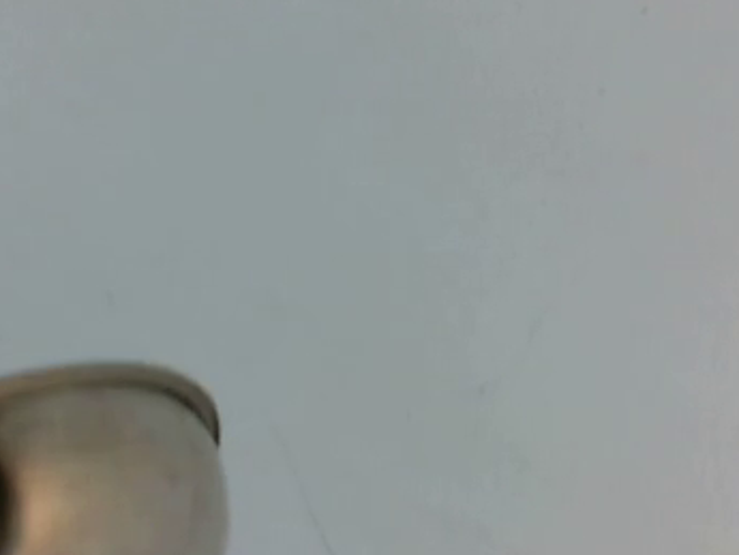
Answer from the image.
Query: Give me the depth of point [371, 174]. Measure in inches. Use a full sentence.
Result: Point [371, 174] lies at roughly 19 inches from the camera.
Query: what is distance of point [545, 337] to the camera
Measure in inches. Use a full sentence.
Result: By my estimate, point [545, 337] is 19 inches from the camera.
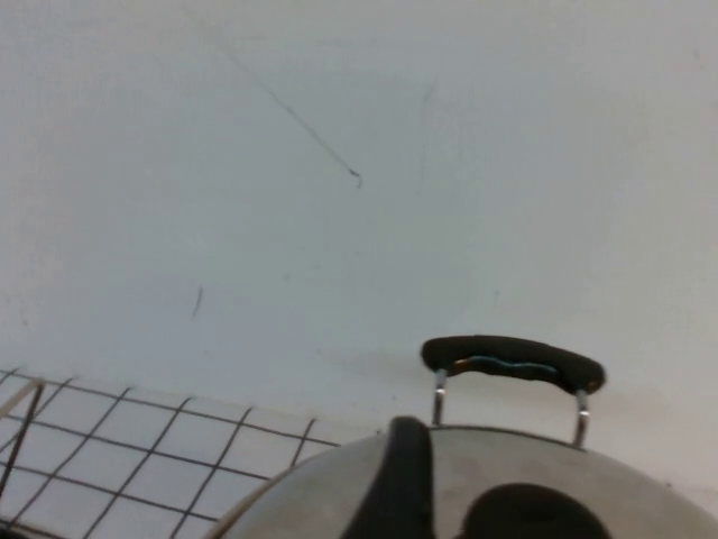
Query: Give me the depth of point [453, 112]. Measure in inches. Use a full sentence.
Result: Point [453, 112] lies at roughly 14 inches from the camera.
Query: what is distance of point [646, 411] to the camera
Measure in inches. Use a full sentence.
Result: By my estimate, point [646, 411] is 17 inches from the camera.
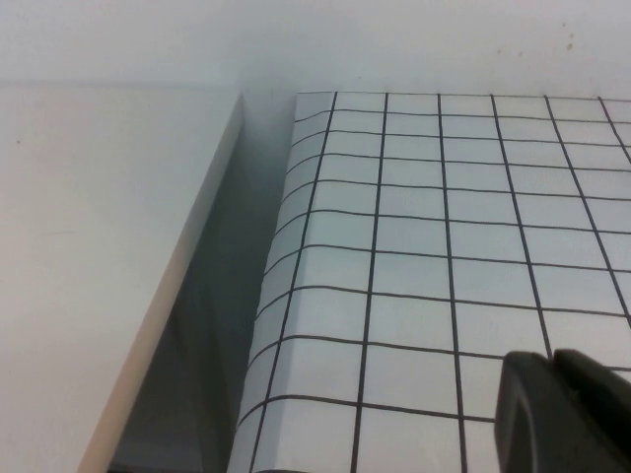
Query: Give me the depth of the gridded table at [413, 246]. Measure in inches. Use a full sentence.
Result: The gridded table at [413, 246] lies at roughly 15 inches from the camera.
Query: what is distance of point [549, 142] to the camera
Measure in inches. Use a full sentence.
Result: By my estimate, point [549, 142] is 19 inches from the camera.
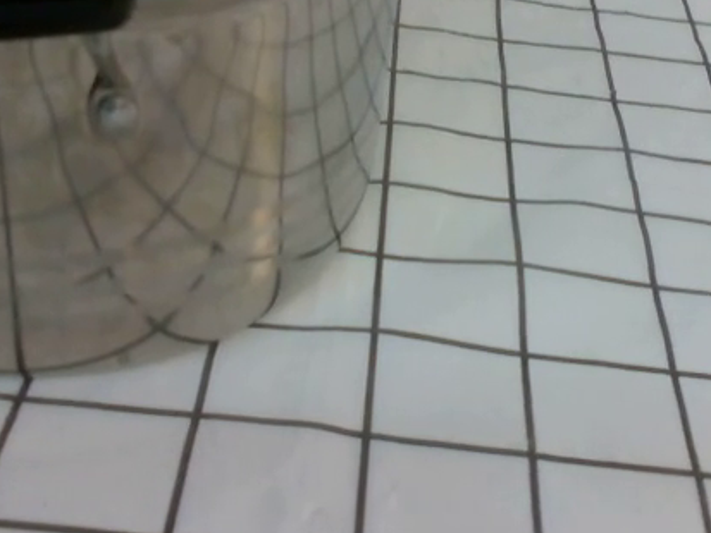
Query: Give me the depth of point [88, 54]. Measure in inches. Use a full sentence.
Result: Point [88, 54] lies at roughly 9 inches from the camera.
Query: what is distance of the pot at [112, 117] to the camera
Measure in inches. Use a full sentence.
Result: By my estimate, the pot at [112, 117] is 9 inches from the camera.
